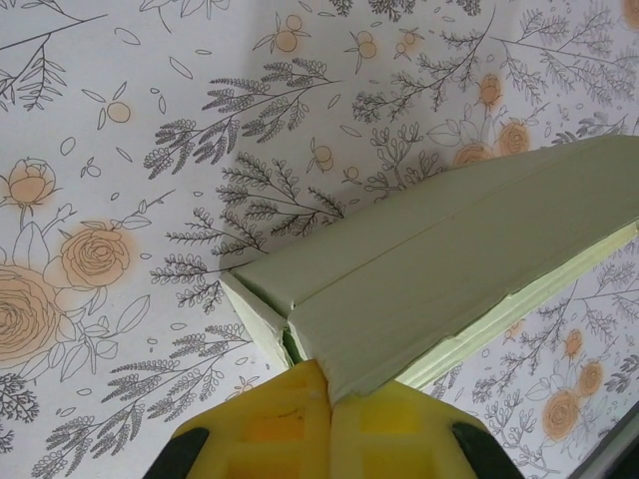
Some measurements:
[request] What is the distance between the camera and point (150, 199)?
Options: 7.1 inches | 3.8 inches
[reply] 7.1 inches
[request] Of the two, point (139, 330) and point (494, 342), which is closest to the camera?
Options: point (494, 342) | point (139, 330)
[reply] point (139, 330)
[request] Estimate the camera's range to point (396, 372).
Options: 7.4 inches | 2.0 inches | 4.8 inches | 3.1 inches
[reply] 3.1 inches
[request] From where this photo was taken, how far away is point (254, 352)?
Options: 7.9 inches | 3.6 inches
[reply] 7.9 inches
